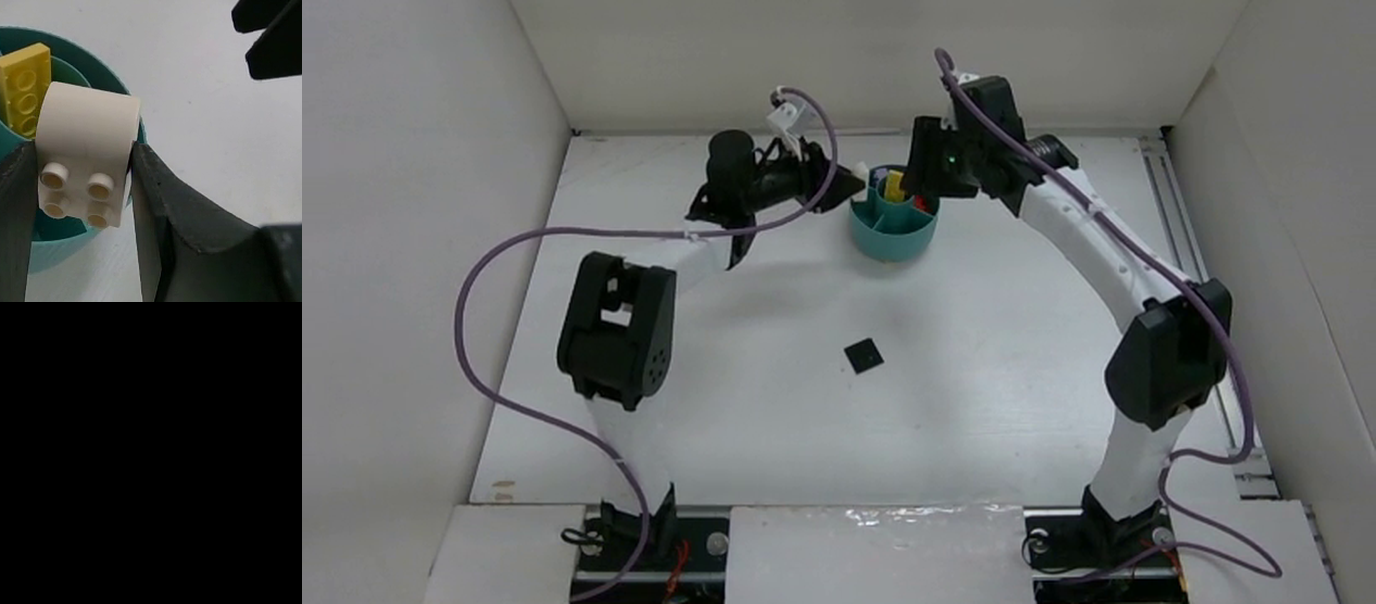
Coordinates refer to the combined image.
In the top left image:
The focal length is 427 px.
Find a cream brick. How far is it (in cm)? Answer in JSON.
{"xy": [88, 124], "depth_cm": 13.3}
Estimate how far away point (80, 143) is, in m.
0.13
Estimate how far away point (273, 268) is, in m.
0.04
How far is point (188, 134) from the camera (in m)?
0.42
